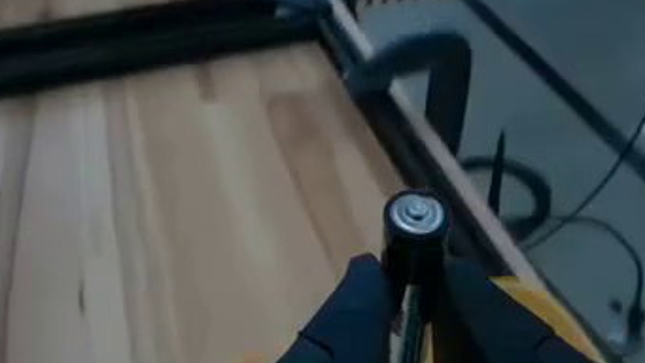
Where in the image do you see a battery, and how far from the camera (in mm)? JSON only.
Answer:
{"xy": [413, 222], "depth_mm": 95}

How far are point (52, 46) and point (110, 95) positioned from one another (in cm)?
7.3

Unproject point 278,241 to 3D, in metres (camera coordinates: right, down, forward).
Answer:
(-0.026, 0.035, 0.365)

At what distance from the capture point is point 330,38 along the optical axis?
0.498 m

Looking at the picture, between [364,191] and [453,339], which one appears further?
[364,191]

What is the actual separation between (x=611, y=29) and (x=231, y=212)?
2.191 metres

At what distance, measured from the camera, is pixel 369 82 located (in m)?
0.435

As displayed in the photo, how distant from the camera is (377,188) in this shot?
1.300ft

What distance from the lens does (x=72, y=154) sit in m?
0.421

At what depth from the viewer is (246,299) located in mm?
336

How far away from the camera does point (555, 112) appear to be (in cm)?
183.5

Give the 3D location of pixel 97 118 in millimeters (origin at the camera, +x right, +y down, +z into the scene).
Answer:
(-163, -46, 450)

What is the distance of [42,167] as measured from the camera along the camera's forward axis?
0.412 m

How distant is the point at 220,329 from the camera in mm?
322

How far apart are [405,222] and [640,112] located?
6.540 ft

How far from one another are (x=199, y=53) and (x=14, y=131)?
0.149 metres

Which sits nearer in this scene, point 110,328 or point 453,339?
point 453,339

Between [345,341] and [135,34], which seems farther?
[135,34]
